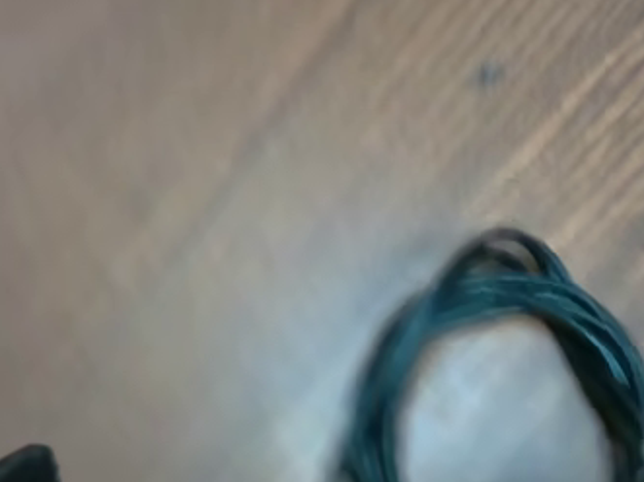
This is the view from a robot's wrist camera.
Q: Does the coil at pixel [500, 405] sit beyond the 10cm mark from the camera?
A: Yes.
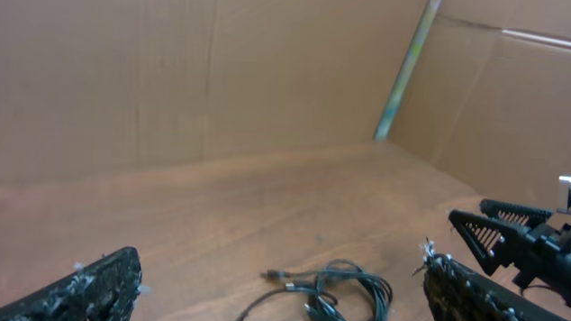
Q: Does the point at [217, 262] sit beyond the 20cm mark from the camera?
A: Yes.
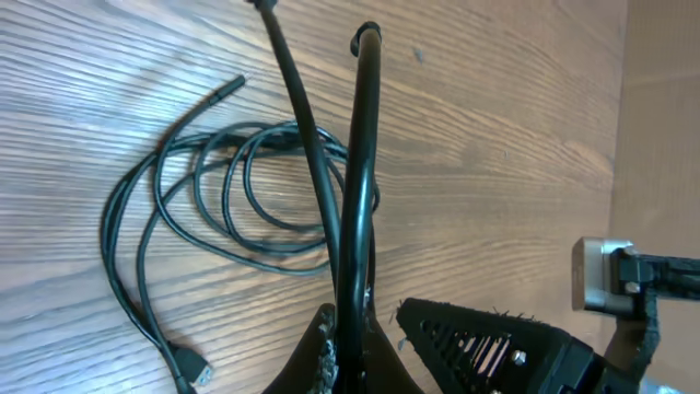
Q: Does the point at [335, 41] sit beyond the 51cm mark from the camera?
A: No.
